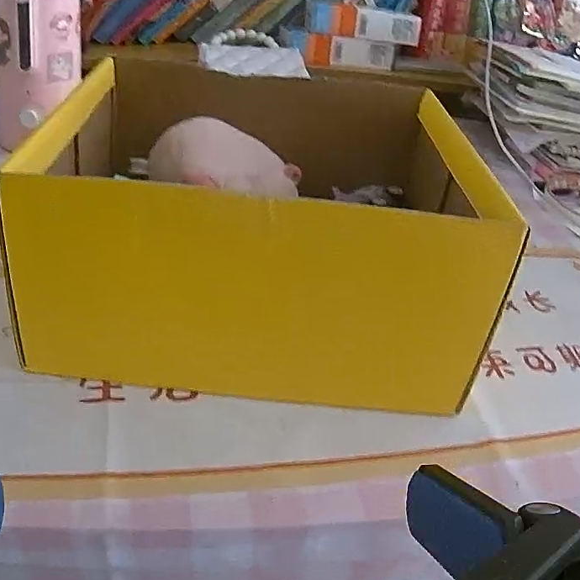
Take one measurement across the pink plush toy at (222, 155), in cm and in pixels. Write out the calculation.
Real size ≈ 10.4 cm
Endpoints: (154, 144), (299, 168)
Size in pixels = √((299 - 154)² + (168 - 144)²) = 147 px
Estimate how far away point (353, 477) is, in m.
0.29
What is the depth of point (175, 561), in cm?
27.3
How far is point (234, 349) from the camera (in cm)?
30.8
